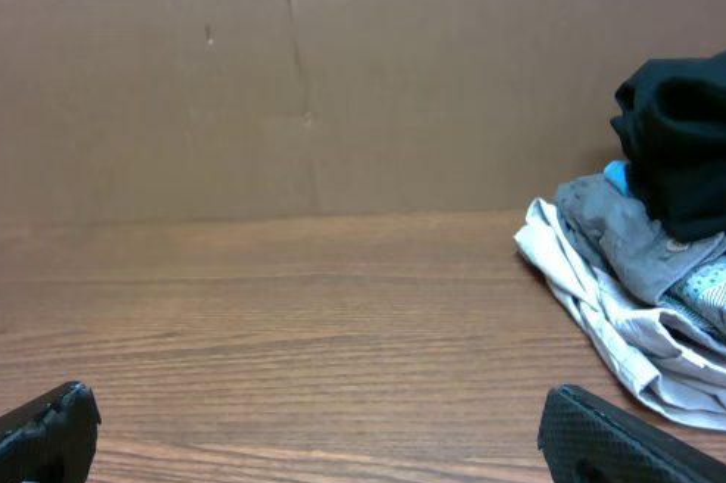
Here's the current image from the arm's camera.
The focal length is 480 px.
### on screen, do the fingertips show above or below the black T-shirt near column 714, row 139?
below

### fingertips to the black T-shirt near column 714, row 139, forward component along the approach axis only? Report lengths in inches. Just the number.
8.4

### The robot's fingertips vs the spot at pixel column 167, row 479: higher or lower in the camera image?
higher

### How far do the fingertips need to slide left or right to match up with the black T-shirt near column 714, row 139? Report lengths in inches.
9.4 to the right

